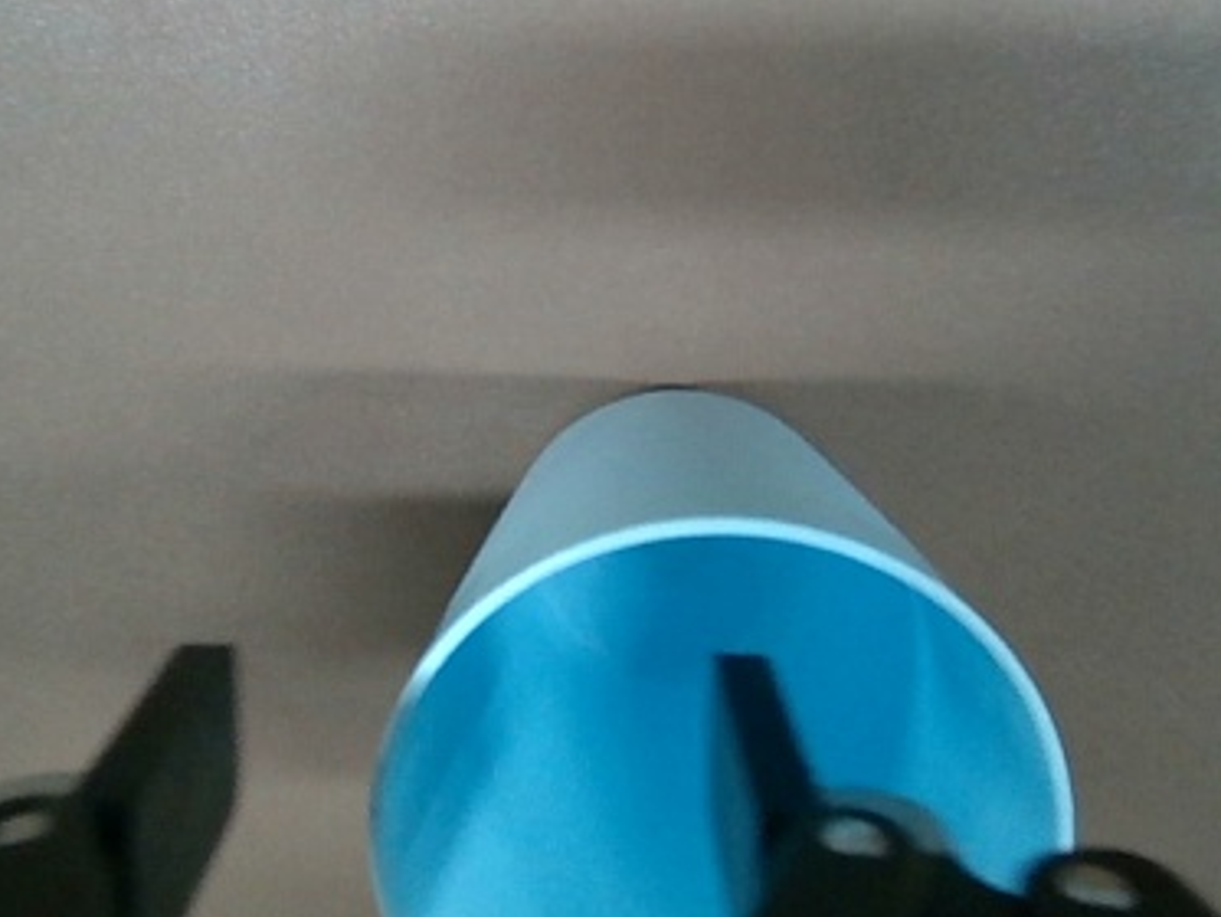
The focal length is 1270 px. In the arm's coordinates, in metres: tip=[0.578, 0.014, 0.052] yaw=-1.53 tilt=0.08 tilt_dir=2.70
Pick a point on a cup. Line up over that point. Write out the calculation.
Cup: pixel (607, 856)
Spot straight below the gripper: (475, 733)
Offset right in the picture ≈ 0.017 m
Offset up in the picture ≈ -0.024 m
Picture right, in the arm's axes = (cos(yaw), sin(yaw)) = (cos(-1.53), sin(-1.53)) = (0.041, -0.999)
Picture up, in the arm's axes = (-sin(yaw), cos(yaw)) = (0.999, 0.041)
Move = offset right × picture right + offset up × picture up = 0.017 × (0.041, -0.999) + (-0.024) × (0.999, 0.041) = (-0.023, -0.018) m
Target = tip + move = (0.578, 0.014) + (-0.023, -0.018) = (0.555, -0.004) m
Distance to move = √((-0.023)² + (-0.018)²) = 0.029 m
Lined up already (within 0.02 m)? 0.029 ≥ 0.02, so no
